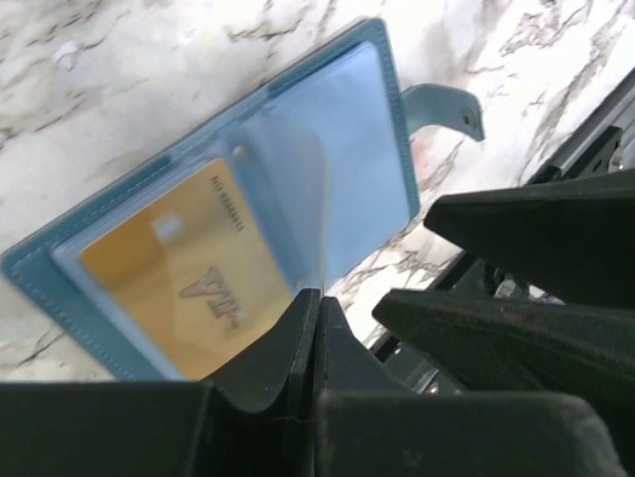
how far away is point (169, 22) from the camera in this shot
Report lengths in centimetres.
Approximately 14.2 centimetres.
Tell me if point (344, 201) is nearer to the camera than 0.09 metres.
No
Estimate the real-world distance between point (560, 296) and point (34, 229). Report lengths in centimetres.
Around 16.7 centimetres.
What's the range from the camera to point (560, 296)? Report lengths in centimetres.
Estimated at 15.7 centimetres.
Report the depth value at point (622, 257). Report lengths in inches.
Depth: 5.3 inches.
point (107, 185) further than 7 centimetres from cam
Yes
